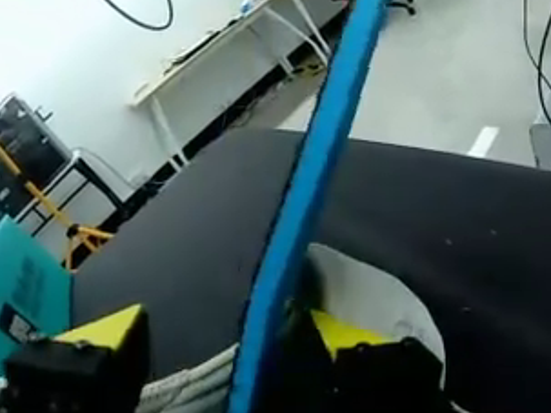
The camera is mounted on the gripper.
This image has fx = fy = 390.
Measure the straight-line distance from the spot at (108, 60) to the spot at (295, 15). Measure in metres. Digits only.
1.62
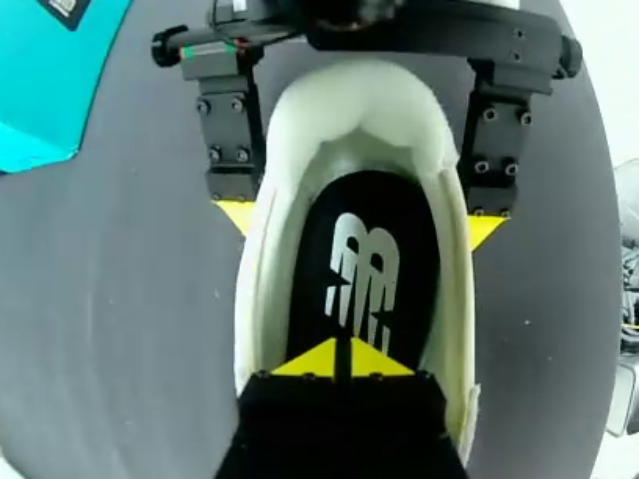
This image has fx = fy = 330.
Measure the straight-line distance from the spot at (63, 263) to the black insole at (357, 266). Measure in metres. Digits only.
0.24
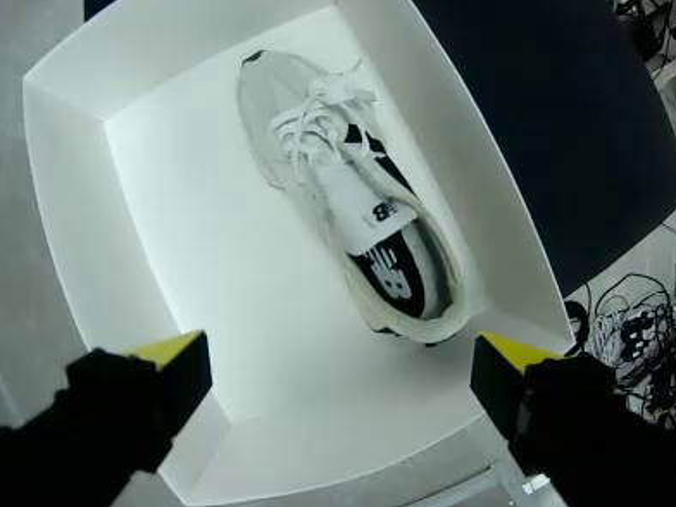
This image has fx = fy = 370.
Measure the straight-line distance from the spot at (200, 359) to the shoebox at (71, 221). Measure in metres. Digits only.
0.23
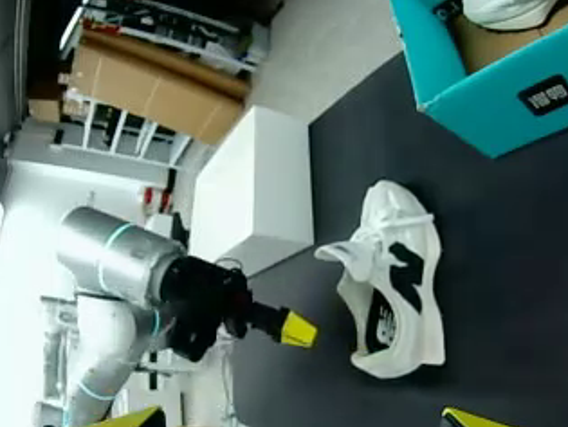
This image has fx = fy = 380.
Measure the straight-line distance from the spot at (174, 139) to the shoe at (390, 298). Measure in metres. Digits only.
5.23
